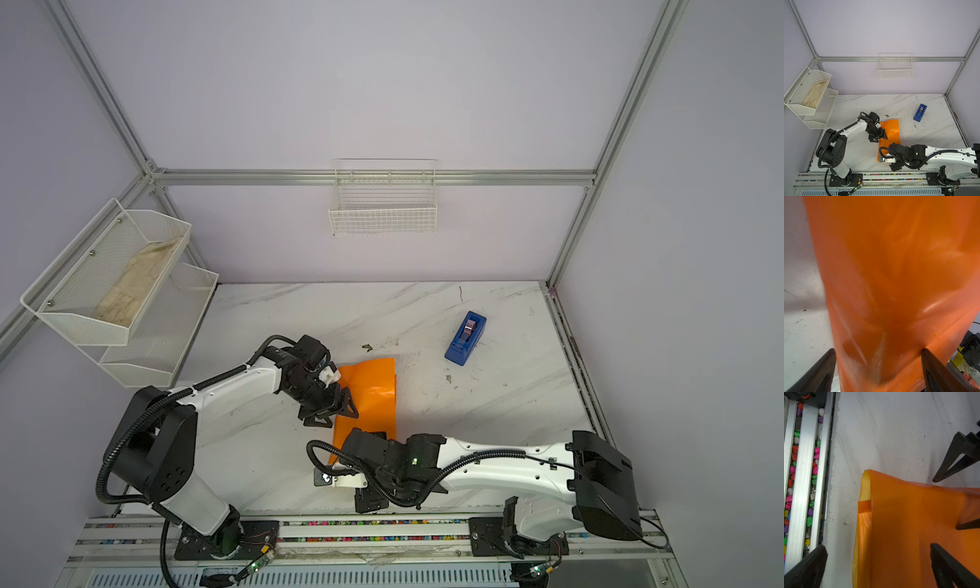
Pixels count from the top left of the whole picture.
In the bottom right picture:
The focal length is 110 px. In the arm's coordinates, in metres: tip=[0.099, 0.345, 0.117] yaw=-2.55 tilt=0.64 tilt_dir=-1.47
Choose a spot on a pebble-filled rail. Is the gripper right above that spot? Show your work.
Pebble-filled rail: pixel (793, 476)
Where the gripper would land: (858, 524)
Offset right in the picture ~ -0.100 m
Offset up in the picture ~ 0.072 m
Picture right, in the arm's axes = (cos(yaw), sin(yaw)) = (cos(-2.55), sin(-2.55)) = (-0.830, -0.558)
Picture up, in the arm's axes = (-sin(yaw), cos(yaw)) = (0.558, -0.830)
Move = offset right * picture right + offset up * picture up = -0.100 * (-0.830, -0.558) + 0.072 * (0.558, -0.830) = (0.123, -0.004) m
Target = tip + move = (0.099, 0.345) + (0.123, -0.004) = (0.222, 0.341) m
Distance to move = sqrt(0.123**2 + (-0.004)**2) = 0.123 m
Lined up (within 0.02 m)? 0.123 >= 0.02, so no
